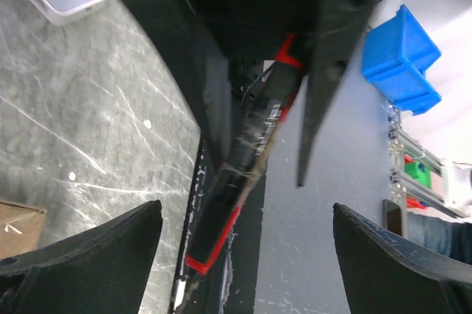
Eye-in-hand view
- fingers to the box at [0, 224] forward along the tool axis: 0.03 m
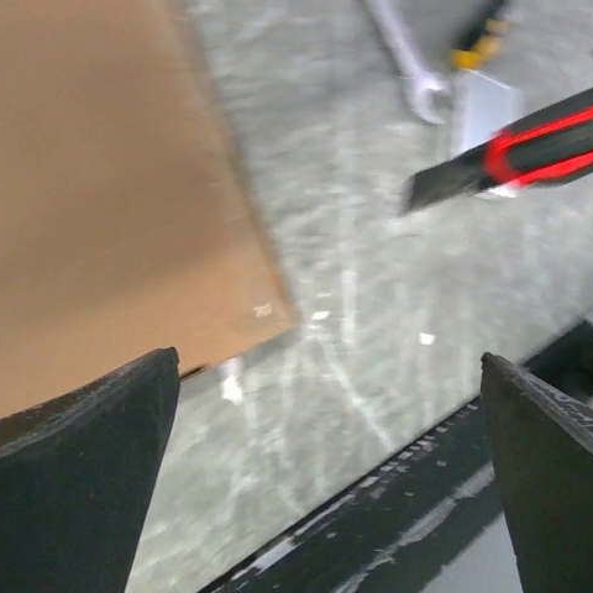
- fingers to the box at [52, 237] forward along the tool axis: 0.11 m
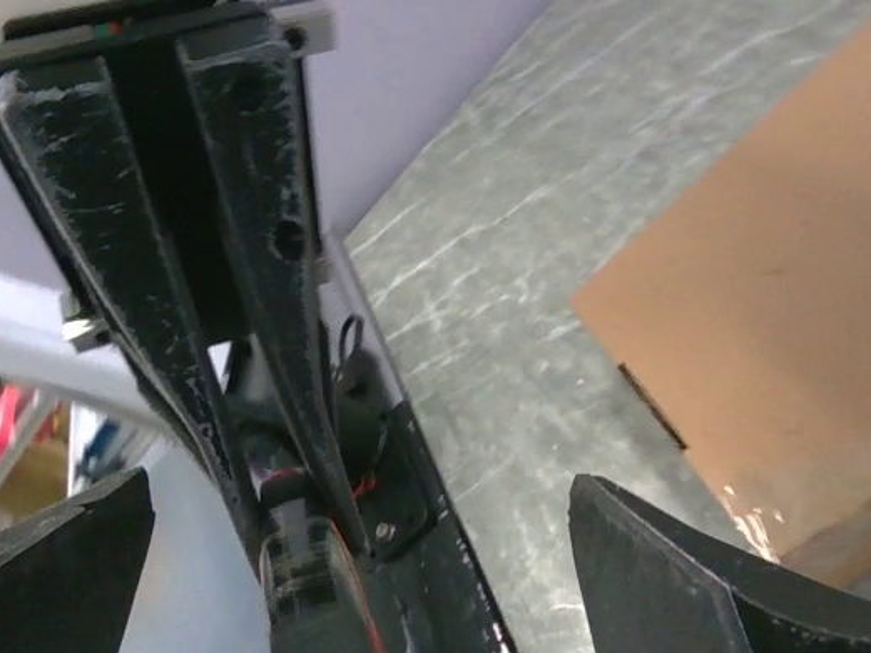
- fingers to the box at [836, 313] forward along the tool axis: 0.13 m
